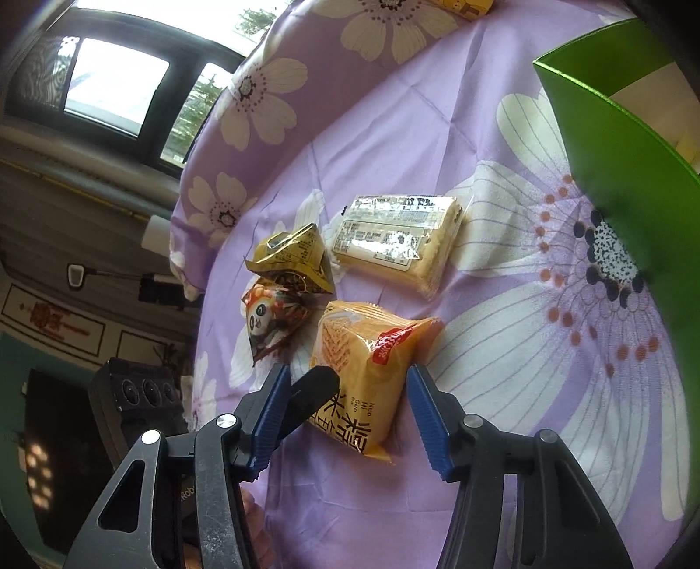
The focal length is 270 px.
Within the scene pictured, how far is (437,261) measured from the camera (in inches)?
5.38

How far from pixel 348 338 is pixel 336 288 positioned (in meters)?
0.08

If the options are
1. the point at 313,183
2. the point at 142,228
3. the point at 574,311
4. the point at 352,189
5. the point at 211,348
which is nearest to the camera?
the point at 574,311

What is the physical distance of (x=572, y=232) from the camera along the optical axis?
92 millimetres

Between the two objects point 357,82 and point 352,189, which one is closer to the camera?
point 352,189

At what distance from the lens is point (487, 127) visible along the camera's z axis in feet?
0.45

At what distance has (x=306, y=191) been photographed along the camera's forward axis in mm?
316

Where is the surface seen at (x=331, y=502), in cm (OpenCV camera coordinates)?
(-1.1, 13.8, 14.7)

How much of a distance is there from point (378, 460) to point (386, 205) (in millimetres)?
163

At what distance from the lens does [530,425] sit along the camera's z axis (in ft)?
0.28

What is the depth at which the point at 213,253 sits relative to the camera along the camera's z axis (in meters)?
0.65

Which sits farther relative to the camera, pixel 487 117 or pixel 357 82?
pixel 357 82

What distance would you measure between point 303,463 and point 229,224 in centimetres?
59.4

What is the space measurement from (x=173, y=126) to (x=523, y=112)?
143.5cm

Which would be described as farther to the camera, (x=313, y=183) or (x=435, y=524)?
(x=313, y=183)

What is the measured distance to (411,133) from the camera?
201 mm

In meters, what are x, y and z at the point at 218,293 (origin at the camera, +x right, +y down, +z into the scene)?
(-0.248, -0.012, 0.475)

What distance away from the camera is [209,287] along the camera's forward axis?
54.6 centimetres

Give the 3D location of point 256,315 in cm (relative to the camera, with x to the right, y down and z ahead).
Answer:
(-8.6, 1.5, 24.3)

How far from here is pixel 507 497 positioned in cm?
7.7

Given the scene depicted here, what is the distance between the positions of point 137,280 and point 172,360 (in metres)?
1.21

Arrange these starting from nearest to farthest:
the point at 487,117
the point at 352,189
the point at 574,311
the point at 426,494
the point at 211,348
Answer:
the point at 574,311 → the point at 426,494 → the point at 487,117 → the point at 352,189 → the point at 211,348

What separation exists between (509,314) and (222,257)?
56.1 centimetres
